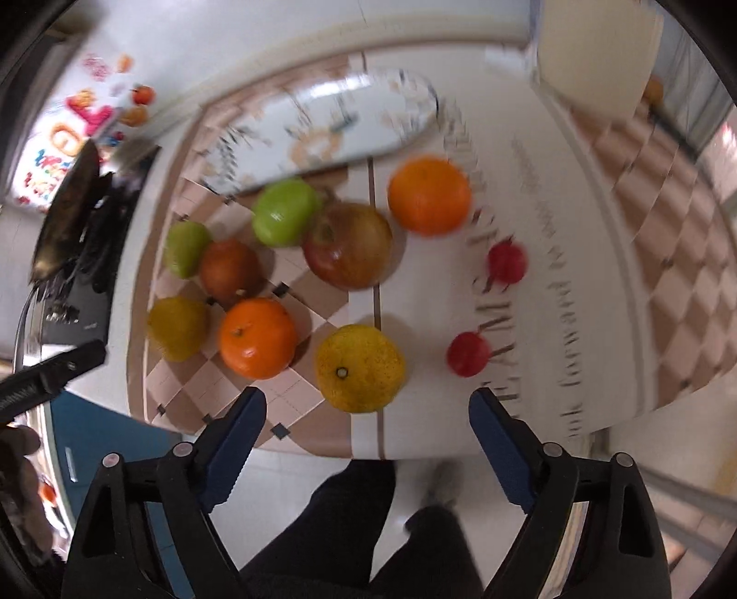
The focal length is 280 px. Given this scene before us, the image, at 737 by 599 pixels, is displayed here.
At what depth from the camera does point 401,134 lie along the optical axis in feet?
0.764

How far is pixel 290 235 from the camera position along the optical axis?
21.2 cm

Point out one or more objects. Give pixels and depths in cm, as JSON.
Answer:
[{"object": "oval plate", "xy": [318, 134], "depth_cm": 26.2}, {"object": "speckled yellow citrus", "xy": [360, 367], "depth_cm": 15.9}]

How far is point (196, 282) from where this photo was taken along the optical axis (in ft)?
0.870

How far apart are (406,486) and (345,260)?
3.026ft

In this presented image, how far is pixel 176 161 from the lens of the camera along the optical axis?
0.346 meters

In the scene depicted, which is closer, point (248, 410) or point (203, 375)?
point (248, 410)

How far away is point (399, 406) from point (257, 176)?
26.7 centimetres

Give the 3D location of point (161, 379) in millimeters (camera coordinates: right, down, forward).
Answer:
(-230, 75, 252)

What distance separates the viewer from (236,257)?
20.7 centimetres

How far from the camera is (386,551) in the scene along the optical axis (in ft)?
2.564

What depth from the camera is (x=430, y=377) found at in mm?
193

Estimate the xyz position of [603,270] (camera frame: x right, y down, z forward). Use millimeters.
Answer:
(198, -36, 175)

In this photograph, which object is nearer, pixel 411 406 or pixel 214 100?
pixel 411 406

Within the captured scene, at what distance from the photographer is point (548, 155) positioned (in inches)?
8.12

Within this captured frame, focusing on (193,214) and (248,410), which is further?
(193,214)

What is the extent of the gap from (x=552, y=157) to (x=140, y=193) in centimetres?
61.6

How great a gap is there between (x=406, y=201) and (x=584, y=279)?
155mm
